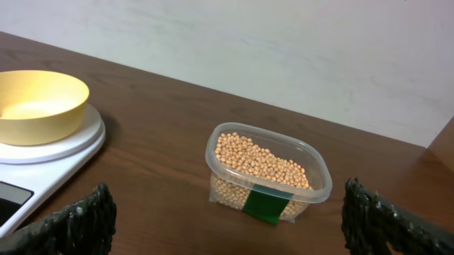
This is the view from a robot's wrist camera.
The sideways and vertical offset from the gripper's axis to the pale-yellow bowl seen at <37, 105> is 254 mm to the left and 30 mm down.
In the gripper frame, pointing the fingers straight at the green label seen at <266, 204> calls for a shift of 49 mm to the right and 129 mm down.
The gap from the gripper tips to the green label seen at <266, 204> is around 197 mm.
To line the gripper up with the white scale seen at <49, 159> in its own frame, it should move 201 mm to the left and 71 mm down.
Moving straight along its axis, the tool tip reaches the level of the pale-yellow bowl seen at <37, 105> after 217 mm.
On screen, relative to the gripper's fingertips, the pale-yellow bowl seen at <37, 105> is higher.
